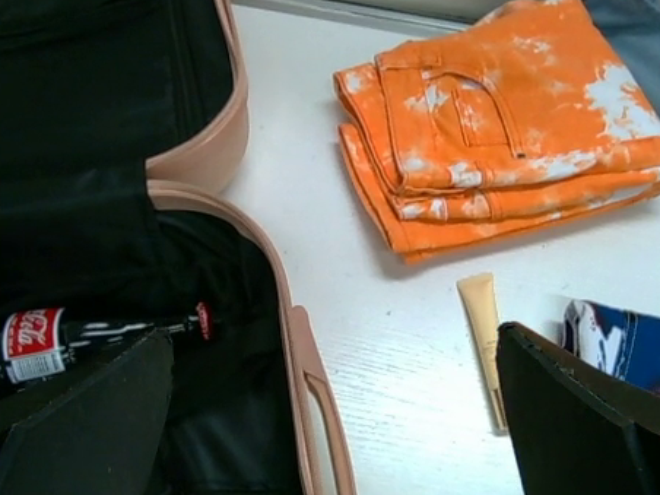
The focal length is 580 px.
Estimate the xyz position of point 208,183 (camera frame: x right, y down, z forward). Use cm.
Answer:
(-9.4, -4.9, 45.2)

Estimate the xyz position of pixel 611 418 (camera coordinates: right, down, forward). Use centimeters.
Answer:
(4.1, 2.5, 8.1)

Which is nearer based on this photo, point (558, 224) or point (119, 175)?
point (119, 175)

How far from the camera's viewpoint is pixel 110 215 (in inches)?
15.46

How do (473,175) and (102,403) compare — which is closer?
(102,403)

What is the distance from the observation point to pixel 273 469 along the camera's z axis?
356 millimetres

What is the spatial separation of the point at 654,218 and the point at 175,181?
415 millimetres

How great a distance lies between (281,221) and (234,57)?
0.14m

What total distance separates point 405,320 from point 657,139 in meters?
0.26

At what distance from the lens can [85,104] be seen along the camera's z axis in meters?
0.47

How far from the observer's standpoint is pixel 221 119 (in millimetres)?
425

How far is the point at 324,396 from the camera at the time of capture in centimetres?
34.8

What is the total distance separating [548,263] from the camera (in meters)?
0.49

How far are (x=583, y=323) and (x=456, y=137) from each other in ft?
0.64

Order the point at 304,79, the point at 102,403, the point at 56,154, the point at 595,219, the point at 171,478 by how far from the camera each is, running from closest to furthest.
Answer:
the point at 102,403 < the point at 171,478 < the point at 56,154 < the point at 595,219 < the point at 304,79

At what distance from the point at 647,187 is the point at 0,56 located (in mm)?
573

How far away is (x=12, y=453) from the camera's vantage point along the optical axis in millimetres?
80

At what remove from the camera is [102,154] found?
437mm

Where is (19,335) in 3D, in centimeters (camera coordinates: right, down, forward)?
(-20.9, 5.9, 39.4)

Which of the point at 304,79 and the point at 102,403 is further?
the point at 304,79

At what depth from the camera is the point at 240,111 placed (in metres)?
0.44

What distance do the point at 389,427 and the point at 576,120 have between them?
0.30 metres

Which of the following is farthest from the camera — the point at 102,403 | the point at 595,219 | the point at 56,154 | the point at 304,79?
the point at 304,79
